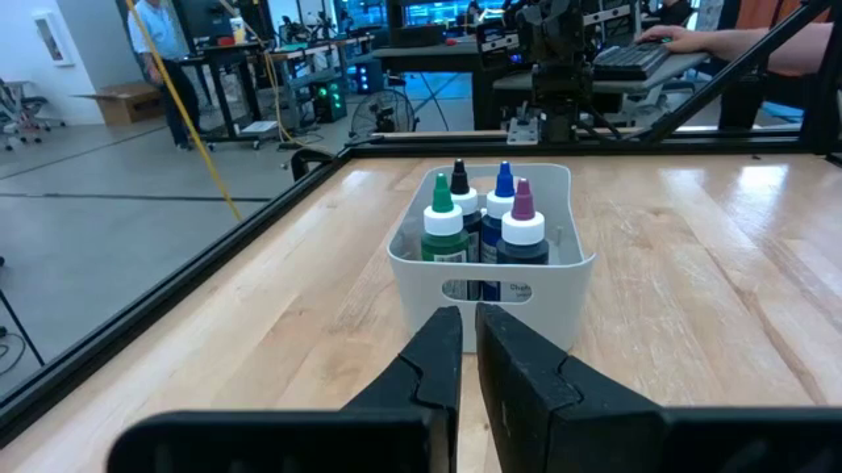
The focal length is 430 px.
**How far does the small bottle at pixel (x=521, y=245) sit from the gripper fingertips?
1. 18.1 centimeters 2. 30.5 centimeters**
1

